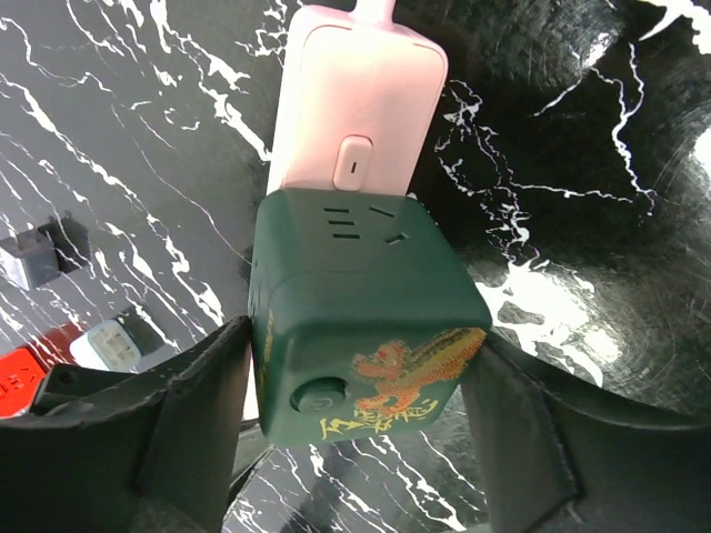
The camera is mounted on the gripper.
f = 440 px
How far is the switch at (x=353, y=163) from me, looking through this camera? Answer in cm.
12.9 cm.
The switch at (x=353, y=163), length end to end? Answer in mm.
16 mm.
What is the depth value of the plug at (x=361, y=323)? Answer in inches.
3.8 in.
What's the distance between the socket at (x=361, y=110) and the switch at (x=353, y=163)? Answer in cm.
1.5 cm.
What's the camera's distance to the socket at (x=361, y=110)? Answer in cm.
12.2 cm.
